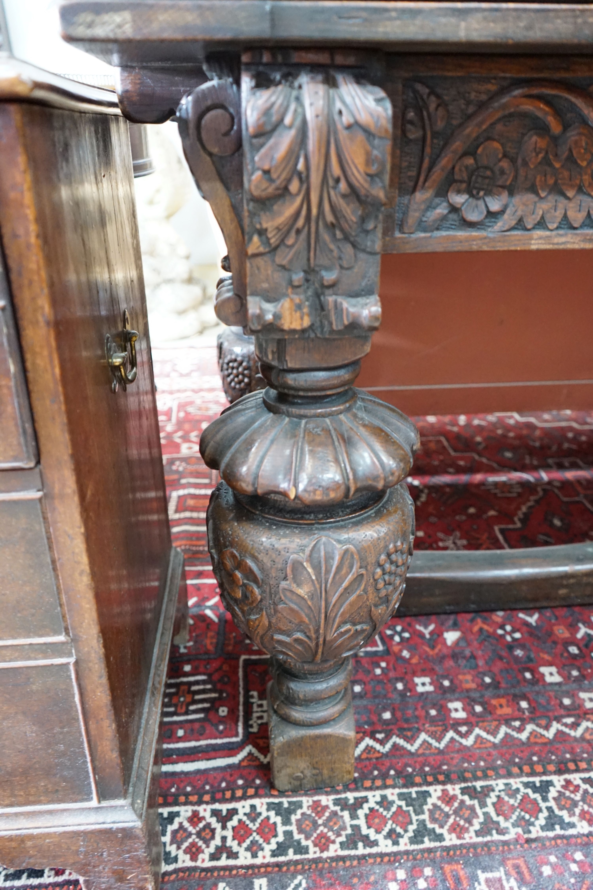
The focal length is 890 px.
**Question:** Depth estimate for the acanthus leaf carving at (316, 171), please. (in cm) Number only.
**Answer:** 69.3

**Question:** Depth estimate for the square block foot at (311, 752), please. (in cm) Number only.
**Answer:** 102.2

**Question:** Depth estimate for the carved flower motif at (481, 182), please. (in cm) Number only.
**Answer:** 77.4

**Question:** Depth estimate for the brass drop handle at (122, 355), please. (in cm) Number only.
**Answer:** 89.5

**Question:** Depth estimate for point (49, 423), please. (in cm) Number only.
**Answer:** 73.4

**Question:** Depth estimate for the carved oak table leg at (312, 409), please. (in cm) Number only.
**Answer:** 85.5

